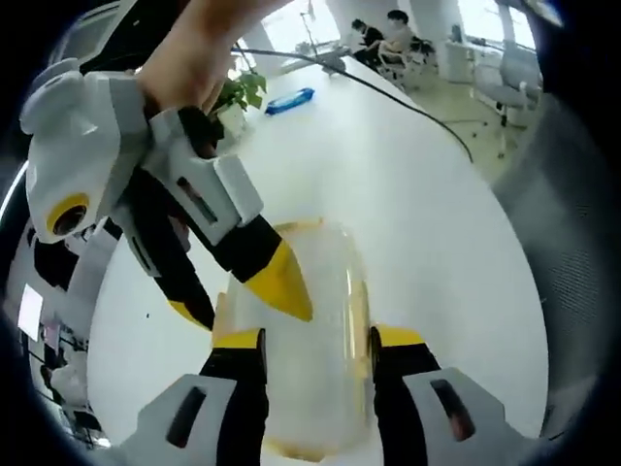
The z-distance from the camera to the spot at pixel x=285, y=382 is 16 centimeters.
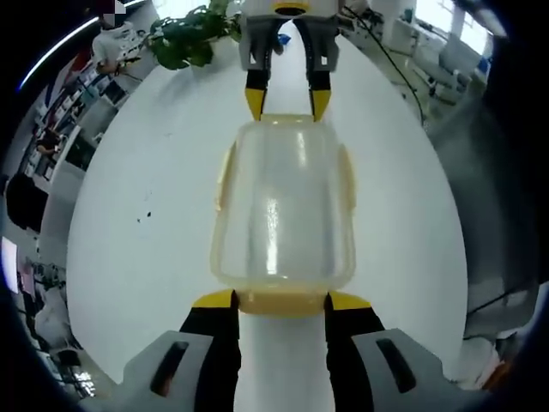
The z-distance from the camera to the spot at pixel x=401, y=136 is 28 centimeters.
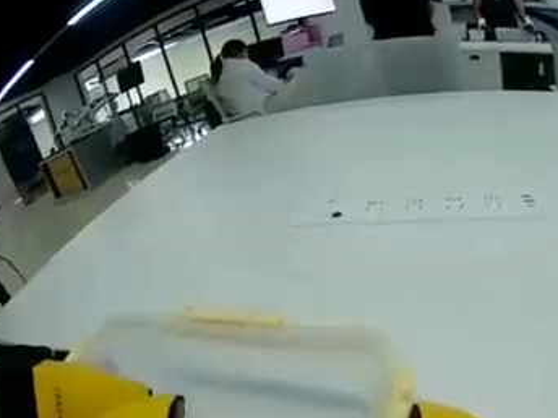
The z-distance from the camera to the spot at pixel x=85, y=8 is 363 centimeters.
